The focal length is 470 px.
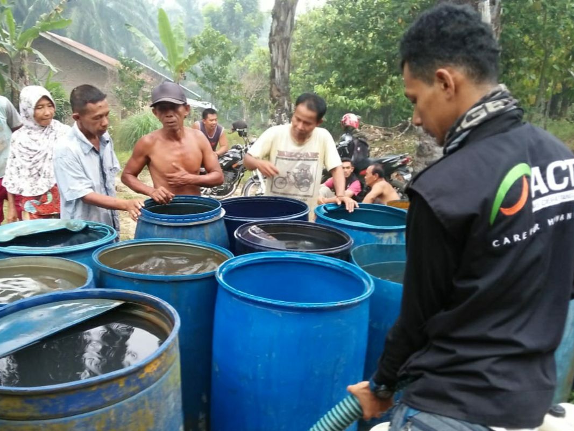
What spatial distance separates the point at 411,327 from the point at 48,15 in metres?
14.5

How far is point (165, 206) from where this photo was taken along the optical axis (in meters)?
3.13

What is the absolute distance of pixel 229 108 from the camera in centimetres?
2072

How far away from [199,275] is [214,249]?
0.39m

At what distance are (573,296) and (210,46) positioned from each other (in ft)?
59.4

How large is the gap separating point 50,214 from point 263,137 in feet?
6.31

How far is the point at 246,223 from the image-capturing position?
2977mm

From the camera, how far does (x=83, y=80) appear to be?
21.1 m

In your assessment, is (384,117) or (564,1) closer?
(564,1)

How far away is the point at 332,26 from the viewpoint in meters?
10.3

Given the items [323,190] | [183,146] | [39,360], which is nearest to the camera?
[39,360]

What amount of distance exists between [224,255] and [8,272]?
1.02 meters

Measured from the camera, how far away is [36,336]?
5.12 feet

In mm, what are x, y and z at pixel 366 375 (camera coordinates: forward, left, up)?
(2593, -439, -879)

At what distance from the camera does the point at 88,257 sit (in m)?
2.42

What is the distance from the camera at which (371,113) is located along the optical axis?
59.1 ft

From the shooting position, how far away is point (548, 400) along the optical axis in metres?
1.26

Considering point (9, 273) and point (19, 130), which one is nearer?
point (9, 273)

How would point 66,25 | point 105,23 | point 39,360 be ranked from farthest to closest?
point 105,23 > point 66,25 > point 39,360

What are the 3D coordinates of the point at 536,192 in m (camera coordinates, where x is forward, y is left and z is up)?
(1.16, -0.61, 0.06)

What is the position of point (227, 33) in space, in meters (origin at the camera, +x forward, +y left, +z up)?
(39.87, 5.02, 15.46)

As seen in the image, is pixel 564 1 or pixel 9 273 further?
pixel 564 1

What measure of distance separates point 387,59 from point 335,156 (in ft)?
21.4
